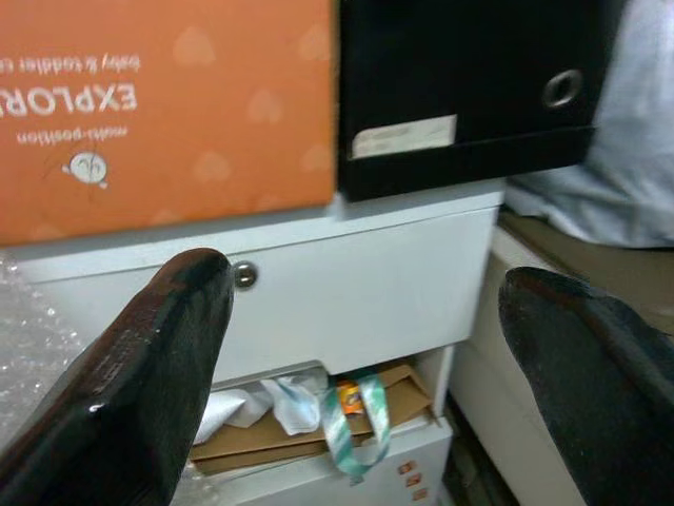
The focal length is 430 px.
Next: the small shiny metal knob at (243, 275) or the spot at (27, 161), which is closer to the camera? -> spot at (27, 161)
Tell me by how much the spot at (320, 331) is farther from the camera than the spot at (656, 341). I need it in cm. Round it. -> 31
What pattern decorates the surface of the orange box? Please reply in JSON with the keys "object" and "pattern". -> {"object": "orange box", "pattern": "faint, lighter heart shapes"}
What depth does the camera see the spot at (78, 288) at? I need it in cm. Round it. -> 28
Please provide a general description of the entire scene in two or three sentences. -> The view shows a white piece of furniture with drawers, and an orange box and a black box rest on top of it. The lower drawer is open and holds cardboard, white crumpled material and a looped ribbon. Two dark gripper fingers frame the view, with bubble wrap on the left and grey fabric in the upper right.
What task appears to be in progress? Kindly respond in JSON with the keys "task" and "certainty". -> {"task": "opening or closing a drawer, or handling its contents", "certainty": "uncertain from a single image"}
